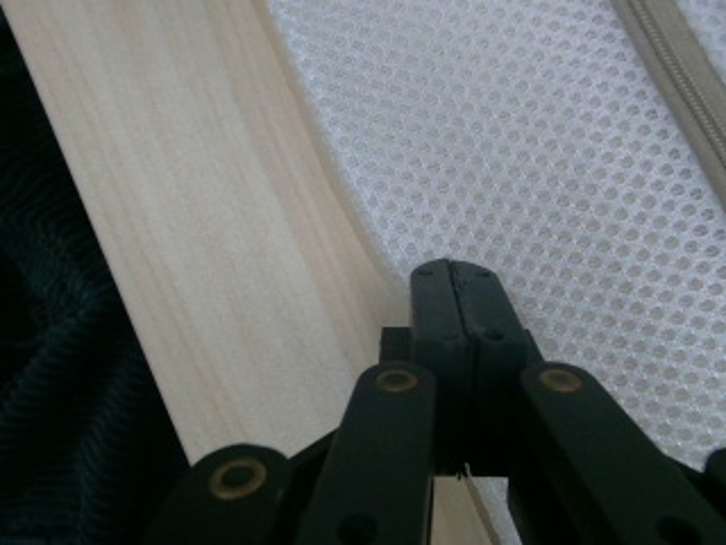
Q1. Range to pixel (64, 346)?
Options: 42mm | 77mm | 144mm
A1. 144mm

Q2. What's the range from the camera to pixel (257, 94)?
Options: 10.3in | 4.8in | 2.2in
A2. 4.8in

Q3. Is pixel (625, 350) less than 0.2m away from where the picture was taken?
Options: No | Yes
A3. Yes

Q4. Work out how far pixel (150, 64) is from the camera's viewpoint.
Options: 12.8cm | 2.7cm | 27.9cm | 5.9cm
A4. 12.8cm

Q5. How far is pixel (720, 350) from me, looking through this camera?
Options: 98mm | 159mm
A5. 98mm

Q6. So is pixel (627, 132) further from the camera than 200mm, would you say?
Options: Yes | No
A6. No

